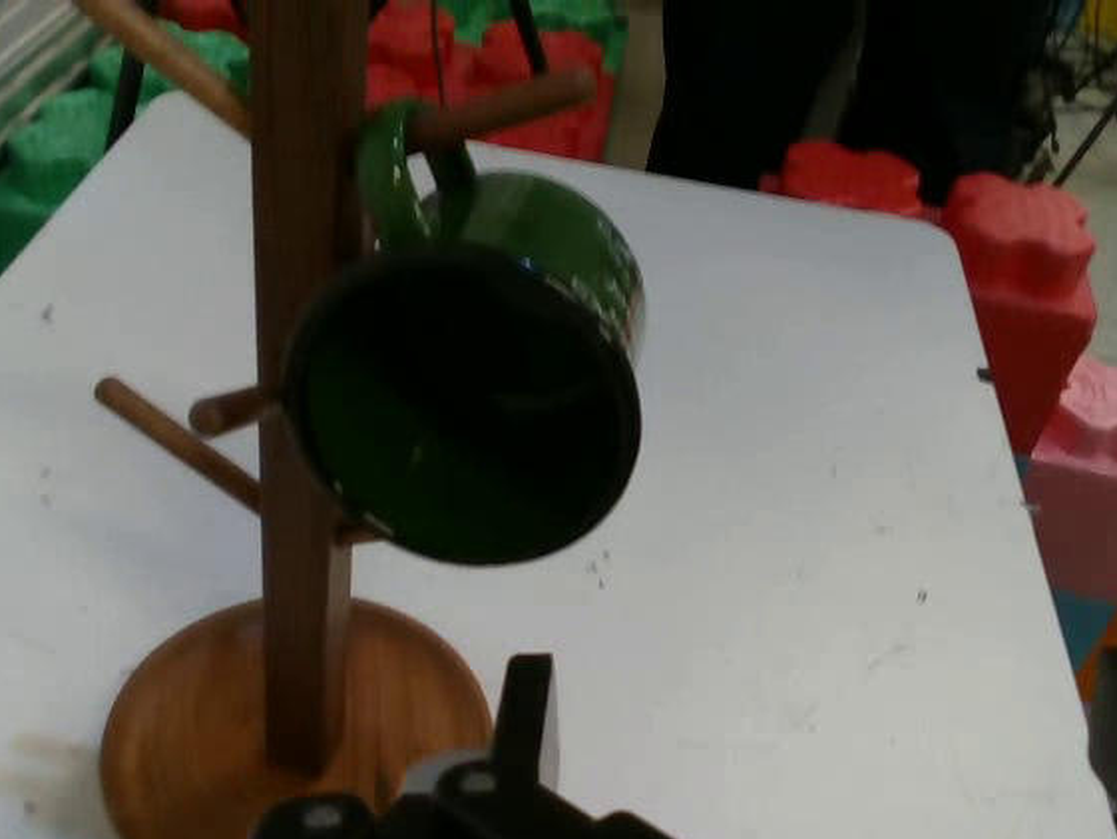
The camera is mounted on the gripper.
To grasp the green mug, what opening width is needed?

Around 0.080 m, I'd say.

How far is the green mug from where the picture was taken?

The depth is 0.371 m.

